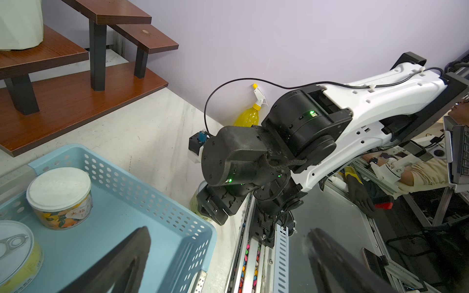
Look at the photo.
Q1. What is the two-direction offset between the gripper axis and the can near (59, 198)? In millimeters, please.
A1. 242 mm left, 81 mm down

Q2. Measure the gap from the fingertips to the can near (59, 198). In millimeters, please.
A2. 279 mm

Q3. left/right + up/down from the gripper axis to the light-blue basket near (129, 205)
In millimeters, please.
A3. 204 mm left, 166 mm down

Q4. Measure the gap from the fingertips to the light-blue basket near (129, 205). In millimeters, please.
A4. 321 mm

